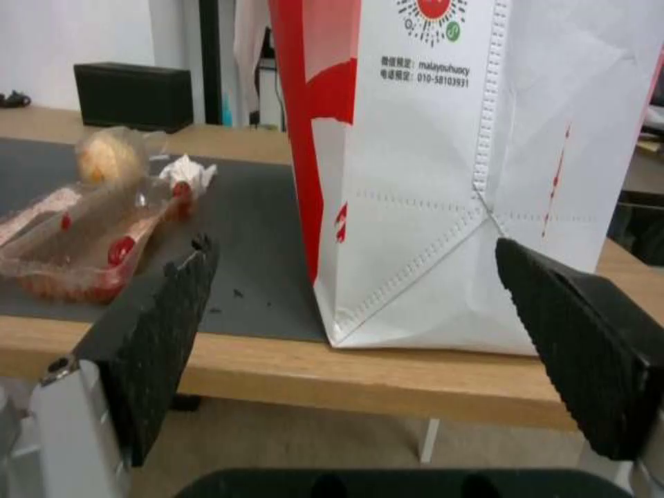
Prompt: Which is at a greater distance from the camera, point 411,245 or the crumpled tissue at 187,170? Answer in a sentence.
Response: Between point 411,245 and the crumpled tissue at 187,170, the more distant from the lens is the crumpled tissue at 187,170.

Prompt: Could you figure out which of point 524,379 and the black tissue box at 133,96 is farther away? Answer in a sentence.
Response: Of the pair point 524,379 and the black tissue box at 133,96, the one farther out is the black tissue box at 133,96.

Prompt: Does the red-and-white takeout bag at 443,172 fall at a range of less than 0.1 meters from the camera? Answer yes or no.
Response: no

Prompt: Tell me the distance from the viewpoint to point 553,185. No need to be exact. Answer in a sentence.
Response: From where the picture was taken, point 553,185 is about 0.24 meters away.

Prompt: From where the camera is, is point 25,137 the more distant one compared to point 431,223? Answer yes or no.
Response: yes

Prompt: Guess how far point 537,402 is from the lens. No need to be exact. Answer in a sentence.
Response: The range from the camera to point 537,402 is 0.26 meters.

